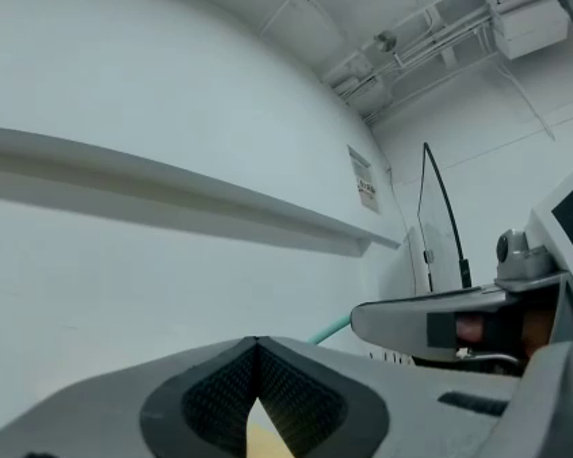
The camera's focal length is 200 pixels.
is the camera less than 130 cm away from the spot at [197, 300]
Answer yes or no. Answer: yes
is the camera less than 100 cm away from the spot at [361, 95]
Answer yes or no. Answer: no
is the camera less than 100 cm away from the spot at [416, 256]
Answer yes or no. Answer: no
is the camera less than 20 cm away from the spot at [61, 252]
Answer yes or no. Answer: no
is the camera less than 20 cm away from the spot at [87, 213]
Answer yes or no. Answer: no
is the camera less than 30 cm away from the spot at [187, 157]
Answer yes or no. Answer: no
